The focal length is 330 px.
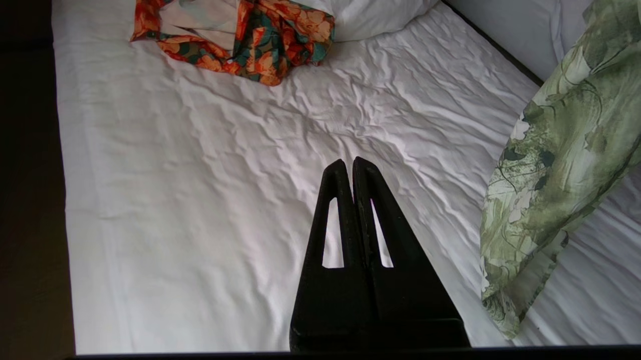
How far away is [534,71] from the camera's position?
4.738ft

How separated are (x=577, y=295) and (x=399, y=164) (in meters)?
0.378

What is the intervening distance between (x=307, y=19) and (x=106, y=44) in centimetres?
45.1

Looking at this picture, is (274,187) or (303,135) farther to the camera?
(303,135)

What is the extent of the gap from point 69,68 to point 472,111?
90.7 centimetres

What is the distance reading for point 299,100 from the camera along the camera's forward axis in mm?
724

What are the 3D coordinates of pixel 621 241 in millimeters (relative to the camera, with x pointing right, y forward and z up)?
(583, 622, -111)

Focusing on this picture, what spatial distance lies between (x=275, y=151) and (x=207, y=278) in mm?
266

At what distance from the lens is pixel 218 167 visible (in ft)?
1.898

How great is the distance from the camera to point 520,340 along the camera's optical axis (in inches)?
19.19

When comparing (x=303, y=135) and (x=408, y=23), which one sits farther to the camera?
(x=408, y=23)

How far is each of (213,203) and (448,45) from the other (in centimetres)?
82.6

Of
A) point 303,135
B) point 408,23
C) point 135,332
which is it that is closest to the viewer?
point 135,332

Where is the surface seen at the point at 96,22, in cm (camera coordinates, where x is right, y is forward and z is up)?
(-52.5, 74.6, 37.8)

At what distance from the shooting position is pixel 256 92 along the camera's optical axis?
2.332 ft

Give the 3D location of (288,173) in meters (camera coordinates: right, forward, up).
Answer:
(-0.062, 0.598, 0.020)

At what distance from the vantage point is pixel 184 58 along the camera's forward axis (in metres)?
0.706

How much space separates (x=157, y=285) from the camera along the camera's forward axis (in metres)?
0.446

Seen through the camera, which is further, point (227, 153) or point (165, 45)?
point (165, 45)

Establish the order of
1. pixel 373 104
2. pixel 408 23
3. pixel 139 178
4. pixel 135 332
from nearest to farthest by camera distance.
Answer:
pixel 135 332 < pixel 139 178 < pixel 373 104 < pixel 408 23

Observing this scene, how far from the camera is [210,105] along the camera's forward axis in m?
0.659

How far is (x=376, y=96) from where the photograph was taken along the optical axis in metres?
0.770

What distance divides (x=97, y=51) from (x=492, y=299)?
897 mm
